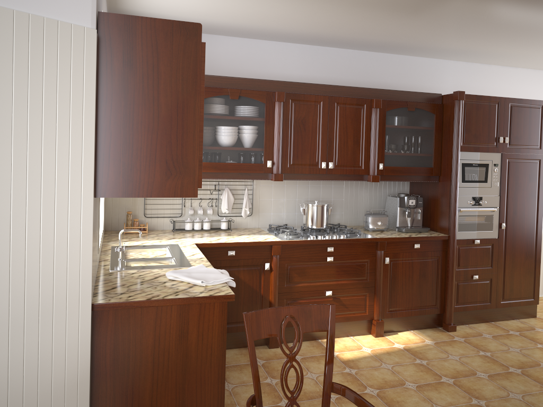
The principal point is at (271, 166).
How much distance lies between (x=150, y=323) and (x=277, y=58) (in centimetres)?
268

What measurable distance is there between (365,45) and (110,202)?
2.54 m

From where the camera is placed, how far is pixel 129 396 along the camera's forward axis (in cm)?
203

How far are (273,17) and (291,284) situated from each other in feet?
6.55

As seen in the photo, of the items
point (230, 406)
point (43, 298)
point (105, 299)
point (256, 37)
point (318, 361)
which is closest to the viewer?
point (43, 298)

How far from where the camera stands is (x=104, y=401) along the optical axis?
1997 millimetres

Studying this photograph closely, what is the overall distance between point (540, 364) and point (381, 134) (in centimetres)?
205

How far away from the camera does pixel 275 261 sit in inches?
138

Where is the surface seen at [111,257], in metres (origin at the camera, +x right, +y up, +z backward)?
(-0.95, -0.54, -2.79)

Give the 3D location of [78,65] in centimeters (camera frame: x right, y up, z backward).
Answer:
(-75, 39, -183)

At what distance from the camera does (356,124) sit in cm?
385

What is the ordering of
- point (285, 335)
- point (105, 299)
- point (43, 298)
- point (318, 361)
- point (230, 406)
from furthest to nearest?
point (285, 335) → point (318, 361) → point (230, 406) → point (105, 299) → point (43, 298)

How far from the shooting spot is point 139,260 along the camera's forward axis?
275 centimetres

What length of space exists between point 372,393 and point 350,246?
1.14 m

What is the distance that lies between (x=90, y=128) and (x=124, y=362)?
1.01 m

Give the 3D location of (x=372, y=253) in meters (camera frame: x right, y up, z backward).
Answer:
(0.82, -0.71, -3.80)

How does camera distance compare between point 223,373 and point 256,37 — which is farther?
point 256,37

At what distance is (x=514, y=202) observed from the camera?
423cm

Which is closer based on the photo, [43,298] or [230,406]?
[43,298]

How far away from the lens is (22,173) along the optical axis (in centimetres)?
169

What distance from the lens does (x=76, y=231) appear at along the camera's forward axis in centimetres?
185

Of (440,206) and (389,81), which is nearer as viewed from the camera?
(440,206)

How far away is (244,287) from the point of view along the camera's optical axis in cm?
348
